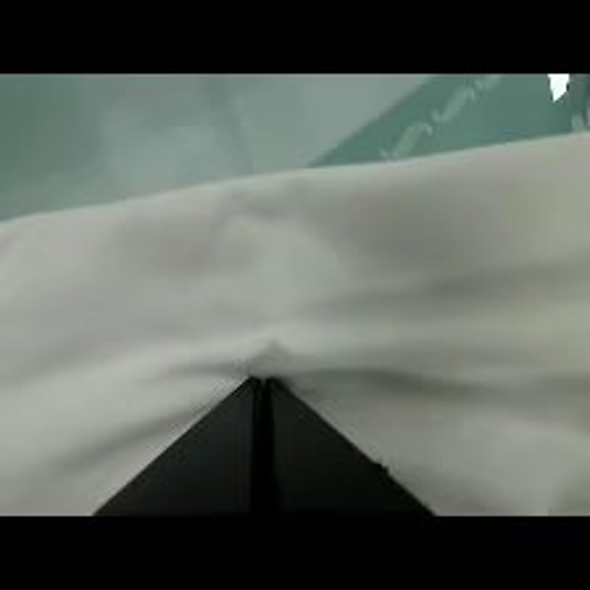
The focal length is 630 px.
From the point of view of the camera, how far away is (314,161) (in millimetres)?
247

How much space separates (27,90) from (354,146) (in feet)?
0.427

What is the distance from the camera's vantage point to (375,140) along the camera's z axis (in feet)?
0.872

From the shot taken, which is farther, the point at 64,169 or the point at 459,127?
the point at 459,127

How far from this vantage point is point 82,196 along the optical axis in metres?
0.192

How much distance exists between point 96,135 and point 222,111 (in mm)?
47

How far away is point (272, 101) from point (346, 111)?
3.7 cm

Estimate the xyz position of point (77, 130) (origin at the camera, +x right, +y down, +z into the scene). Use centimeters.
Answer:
(-5.8, -5.2, 18.8)

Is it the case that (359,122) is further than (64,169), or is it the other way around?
(359,122)

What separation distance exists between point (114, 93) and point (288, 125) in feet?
0.226

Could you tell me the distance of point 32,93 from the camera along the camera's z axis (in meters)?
0.179

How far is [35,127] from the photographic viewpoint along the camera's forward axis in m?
0.181

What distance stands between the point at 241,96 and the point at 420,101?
9.7 centimetres

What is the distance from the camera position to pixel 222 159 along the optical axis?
0.722ft

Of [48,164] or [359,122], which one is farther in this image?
[359,122]

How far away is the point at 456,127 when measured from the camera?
0.298 metres

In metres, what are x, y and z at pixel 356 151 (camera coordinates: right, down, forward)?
(0.034, -0.063, 0.260)

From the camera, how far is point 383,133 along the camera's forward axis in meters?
0.268

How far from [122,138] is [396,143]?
0.128 meters

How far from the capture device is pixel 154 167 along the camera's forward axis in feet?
0.671

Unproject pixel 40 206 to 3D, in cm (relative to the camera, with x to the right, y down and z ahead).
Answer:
(-6.8, -2.9, 18.4)
